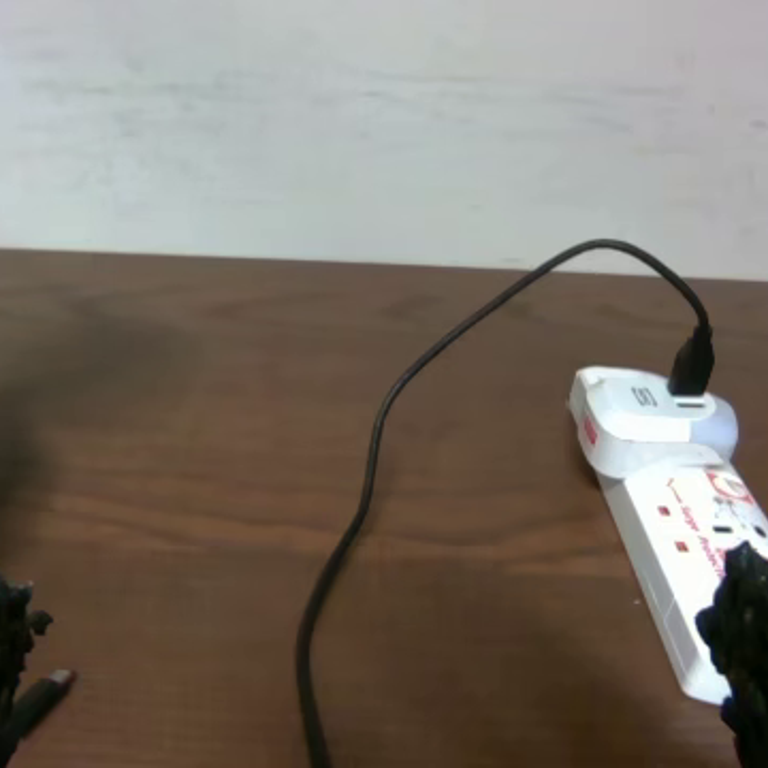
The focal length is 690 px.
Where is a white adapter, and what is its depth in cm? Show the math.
Position in the image: (658, 438)
Edges: (625, 546), (749, 495)
Apparent span = √((749 − 625)² + (546 − 495)²) = 134 px
Actual span ≈ 6.5 cm
Depth = focal length × actual span ÷ apparent span = 690 × 6.5 ÷ 134 = 33.5 cm
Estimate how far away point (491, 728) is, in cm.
25.4
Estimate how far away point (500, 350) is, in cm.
49.5
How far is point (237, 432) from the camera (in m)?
0.406
